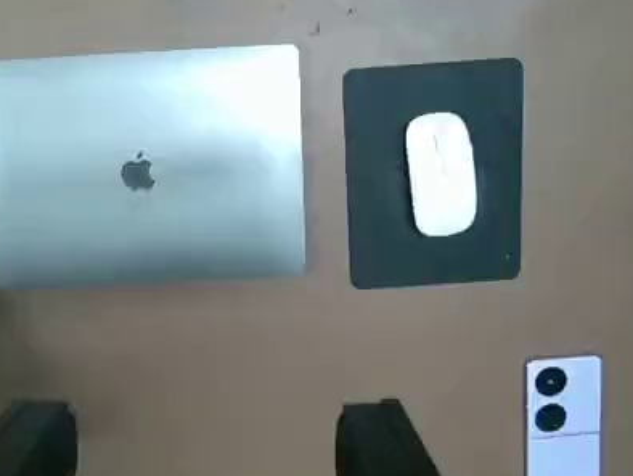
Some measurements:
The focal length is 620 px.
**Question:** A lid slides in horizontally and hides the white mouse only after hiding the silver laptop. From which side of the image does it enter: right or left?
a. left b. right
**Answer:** a

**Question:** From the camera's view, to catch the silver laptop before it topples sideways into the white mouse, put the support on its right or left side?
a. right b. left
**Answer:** a

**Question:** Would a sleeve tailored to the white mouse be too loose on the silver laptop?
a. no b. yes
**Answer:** a

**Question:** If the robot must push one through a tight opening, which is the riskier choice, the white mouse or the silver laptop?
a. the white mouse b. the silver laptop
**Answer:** b

